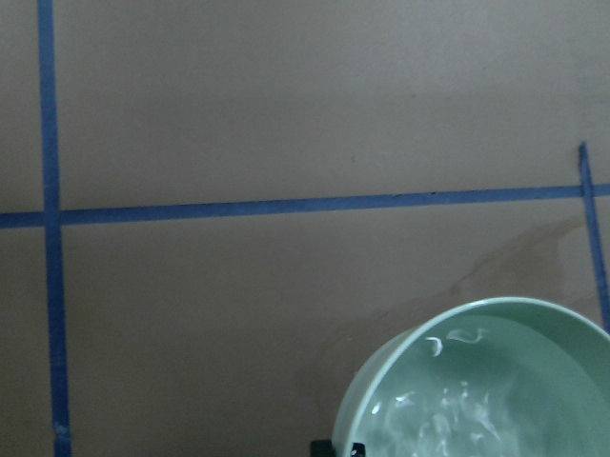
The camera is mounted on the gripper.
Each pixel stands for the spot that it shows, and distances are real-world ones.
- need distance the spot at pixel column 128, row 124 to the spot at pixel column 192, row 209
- 7.1 centimetres.
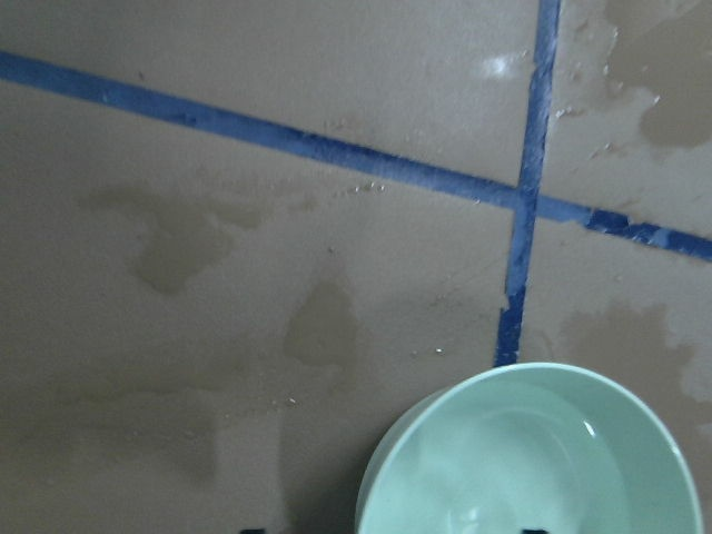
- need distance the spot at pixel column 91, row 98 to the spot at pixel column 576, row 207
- 19.3 centimetres.
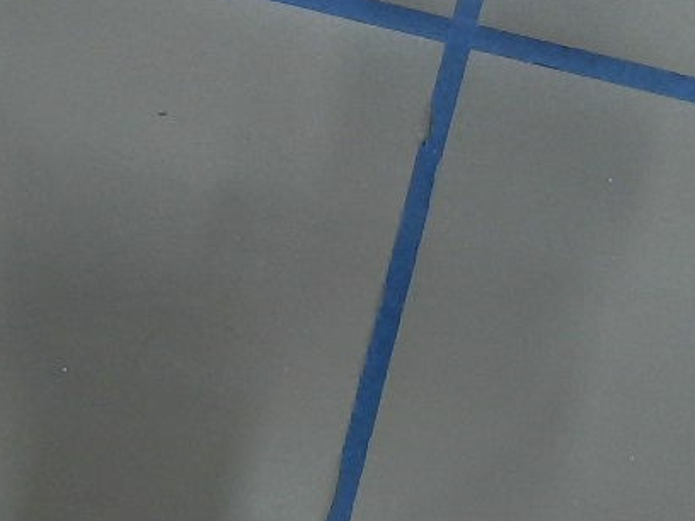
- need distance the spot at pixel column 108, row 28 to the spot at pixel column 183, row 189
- 7.3 centimetres.
